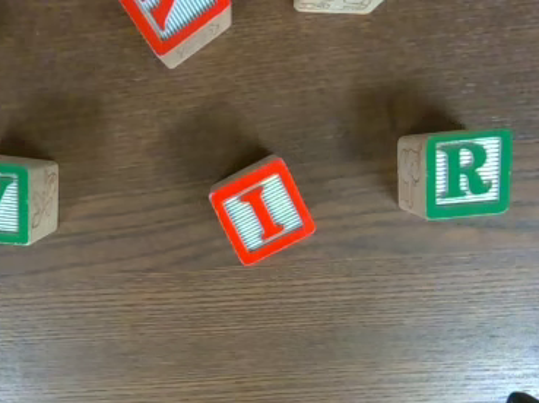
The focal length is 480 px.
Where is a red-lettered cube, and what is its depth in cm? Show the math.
Pixel: (256, 199)
Edge pixels: (241, 170), (281, 250)
Size in pixels = sqrt((281 - 241)**2 + (250 - 170)**2) = 89 px
Actual size ~ 3.2 cm
Distance = focal length * actual size / size in pixels = 480 * 3.2 / 89 = 17.3 cm
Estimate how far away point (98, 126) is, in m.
0.194
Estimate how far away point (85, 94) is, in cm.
19.1
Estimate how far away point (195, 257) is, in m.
0.208
